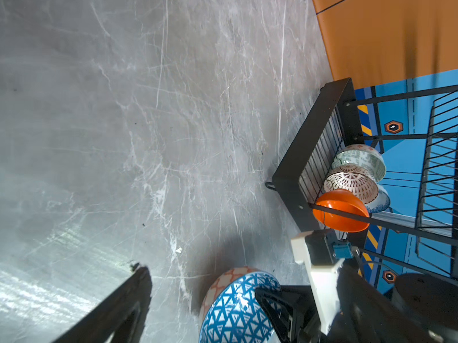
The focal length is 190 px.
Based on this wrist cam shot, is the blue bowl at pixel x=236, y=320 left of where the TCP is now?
yes
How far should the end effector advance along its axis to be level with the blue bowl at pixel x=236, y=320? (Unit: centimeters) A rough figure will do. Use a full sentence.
The gripper's remaining advance to be level with the blue bowl at pixel x=236, y=320 is 8 centimeters.
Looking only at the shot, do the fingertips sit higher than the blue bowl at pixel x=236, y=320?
Yes.
